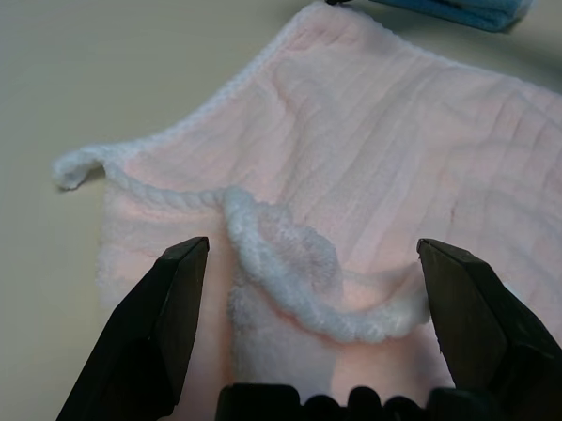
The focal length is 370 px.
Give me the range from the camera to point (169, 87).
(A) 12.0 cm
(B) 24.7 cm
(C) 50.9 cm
B
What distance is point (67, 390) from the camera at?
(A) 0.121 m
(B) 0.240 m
A
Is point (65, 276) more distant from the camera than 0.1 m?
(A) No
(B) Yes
B
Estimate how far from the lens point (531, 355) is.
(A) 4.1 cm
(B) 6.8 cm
B
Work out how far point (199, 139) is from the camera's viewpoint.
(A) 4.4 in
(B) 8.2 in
B
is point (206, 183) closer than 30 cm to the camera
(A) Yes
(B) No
A
